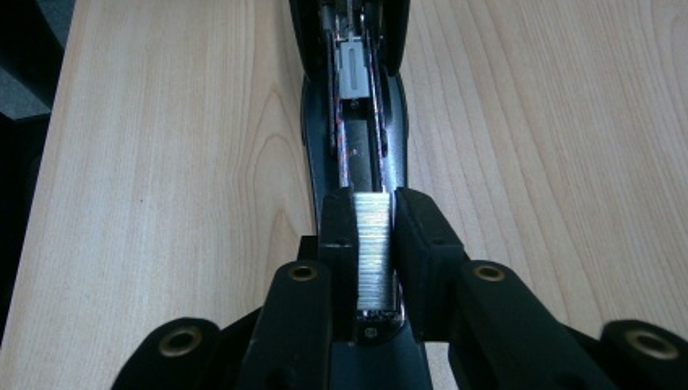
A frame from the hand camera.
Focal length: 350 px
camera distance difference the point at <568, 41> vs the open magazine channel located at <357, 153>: 5.7 cm.
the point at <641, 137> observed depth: 17.6 cm.
